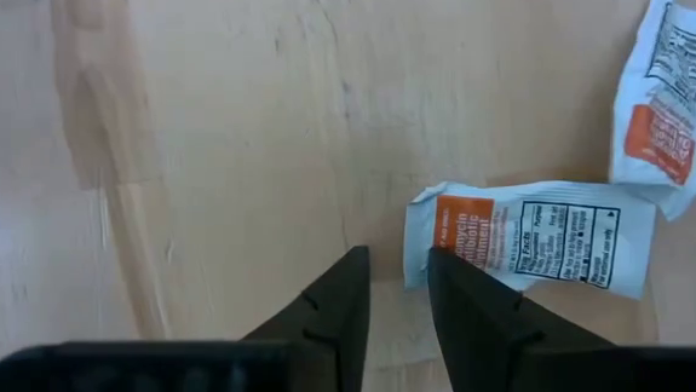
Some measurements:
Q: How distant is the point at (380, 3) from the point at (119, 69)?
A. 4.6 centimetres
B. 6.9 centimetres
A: B
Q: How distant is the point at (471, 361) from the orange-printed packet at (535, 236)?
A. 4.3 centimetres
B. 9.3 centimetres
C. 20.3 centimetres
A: A
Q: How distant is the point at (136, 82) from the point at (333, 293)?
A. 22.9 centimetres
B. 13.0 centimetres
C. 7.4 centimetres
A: C
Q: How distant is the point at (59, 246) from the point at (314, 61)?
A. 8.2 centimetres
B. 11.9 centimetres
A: A
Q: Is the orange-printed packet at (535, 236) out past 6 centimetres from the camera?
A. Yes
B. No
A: A
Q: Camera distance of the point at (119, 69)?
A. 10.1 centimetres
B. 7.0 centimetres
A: A
